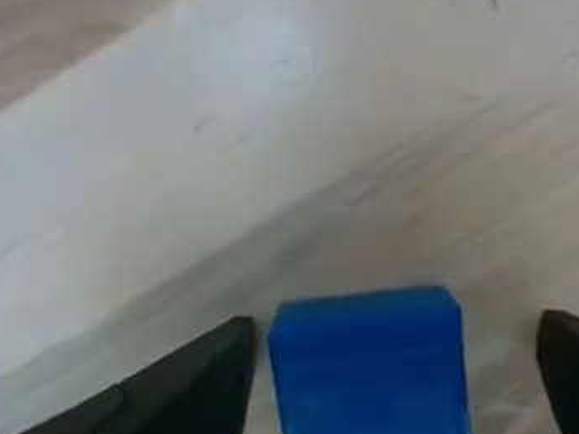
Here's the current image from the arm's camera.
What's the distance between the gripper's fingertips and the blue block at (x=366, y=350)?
19 millimetres.

